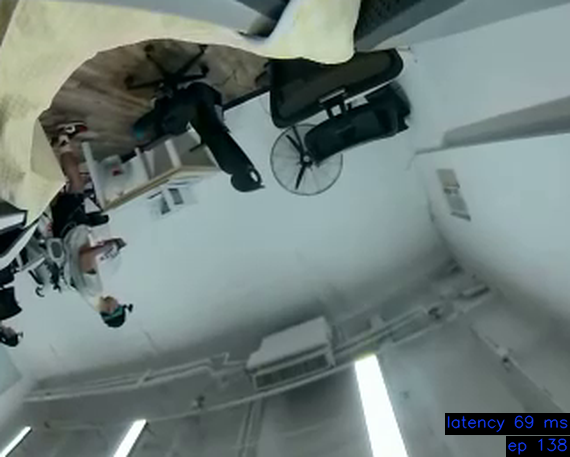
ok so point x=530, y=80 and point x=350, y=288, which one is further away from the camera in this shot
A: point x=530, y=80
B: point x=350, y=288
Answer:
B
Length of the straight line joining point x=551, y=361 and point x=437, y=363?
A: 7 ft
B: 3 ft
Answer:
B
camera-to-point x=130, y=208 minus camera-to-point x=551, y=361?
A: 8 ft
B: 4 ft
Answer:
A
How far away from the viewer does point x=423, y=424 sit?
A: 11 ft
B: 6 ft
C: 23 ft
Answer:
B
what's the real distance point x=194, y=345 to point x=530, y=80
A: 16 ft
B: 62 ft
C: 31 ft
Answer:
A
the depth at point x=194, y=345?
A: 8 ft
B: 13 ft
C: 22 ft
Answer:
B
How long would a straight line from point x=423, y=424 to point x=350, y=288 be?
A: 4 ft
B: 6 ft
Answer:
B
